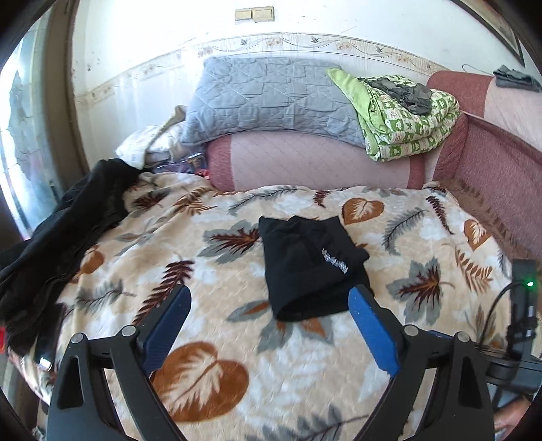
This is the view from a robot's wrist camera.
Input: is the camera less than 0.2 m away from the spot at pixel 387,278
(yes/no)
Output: No.
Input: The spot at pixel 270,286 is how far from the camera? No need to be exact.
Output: 0.29 m.
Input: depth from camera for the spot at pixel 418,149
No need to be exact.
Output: 0.52 m.
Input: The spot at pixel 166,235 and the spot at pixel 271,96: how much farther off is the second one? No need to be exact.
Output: 0.11 m.
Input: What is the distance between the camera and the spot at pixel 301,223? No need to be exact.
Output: 0.38 m.
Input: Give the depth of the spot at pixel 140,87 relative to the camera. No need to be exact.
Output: 0.70 m.
